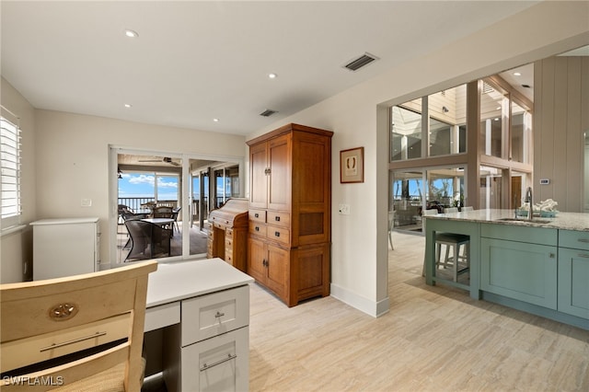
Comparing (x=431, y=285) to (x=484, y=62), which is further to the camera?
(x=431, y=285)

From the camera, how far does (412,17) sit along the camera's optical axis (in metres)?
1.80

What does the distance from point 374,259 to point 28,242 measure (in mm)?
4554

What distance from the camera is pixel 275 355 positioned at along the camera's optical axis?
6.73ft

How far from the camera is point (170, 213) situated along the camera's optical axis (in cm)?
504

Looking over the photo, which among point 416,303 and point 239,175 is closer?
point 416,303

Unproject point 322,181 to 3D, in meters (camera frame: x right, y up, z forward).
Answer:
(0.36, 0.19, 3.22)

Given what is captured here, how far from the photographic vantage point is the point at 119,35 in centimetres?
201

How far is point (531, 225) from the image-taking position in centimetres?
269

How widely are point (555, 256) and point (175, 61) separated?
14.1ft

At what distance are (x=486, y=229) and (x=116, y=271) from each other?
146 inches

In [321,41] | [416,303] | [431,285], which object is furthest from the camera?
[431,285]

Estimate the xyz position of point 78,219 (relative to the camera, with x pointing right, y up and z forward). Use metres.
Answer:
(-3.23, -0.35, 3.72)

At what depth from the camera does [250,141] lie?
3.70m

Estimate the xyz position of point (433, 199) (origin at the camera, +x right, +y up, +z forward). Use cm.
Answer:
(415, -10, 739)

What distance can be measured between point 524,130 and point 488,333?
26.0ft

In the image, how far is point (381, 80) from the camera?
105 inches

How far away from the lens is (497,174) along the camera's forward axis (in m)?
7.07

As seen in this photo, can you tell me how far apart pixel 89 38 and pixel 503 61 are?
327cm

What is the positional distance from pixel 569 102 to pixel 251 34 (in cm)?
655

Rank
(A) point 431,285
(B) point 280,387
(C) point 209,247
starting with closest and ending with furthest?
(B) point 280,387
(A) point 431,285
(C) point 209,247

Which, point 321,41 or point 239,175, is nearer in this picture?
point 321,41

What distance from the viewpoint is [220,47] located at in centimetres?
219
